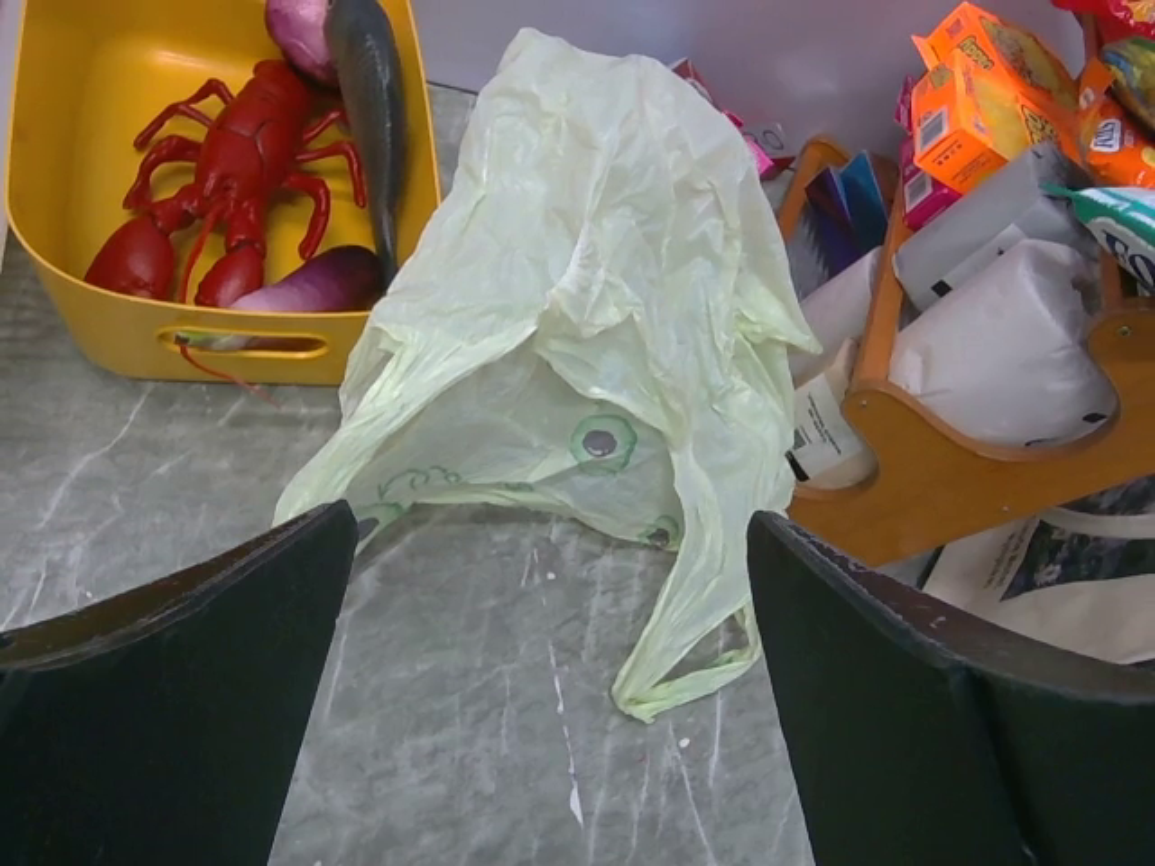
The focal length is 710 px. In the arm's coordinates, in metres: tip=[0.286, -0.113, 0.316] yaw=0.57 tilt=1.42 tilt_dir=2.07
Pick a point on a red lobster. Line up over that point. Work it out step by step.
Red lobster: pixel (249, 154)
Going straight down, the gripper lands at: (323, 711)
Offset right in the picture ≈ -0.114 m
Offset up in the picture ≈ 0.314 m
Picture right, in the arm's axes = (cos(yaw), sin(yaw)) = (cos(0.57), sin(0.57)) = (0.842, 0.540)
Picture up, in the arm's axes = (-sin(yaw), cos(yaw)) = (-0.540, 0.842)
Move = offset right · picture right + offset up · picture up = -0.114 · (0.842, 0.540) + 0.314 · (-0.540, 0.842) = (-0.266, 0.203) m
New position = tip + move = (0.286, -0.113) + (-0.266, 0.203) = (0.020, 0.090) m
Distance to move = √((-0.266)² + 0.203²) = 0.335 m
Lined up already (within 0.02 m)? 0.335 ≥ 0.02, so no
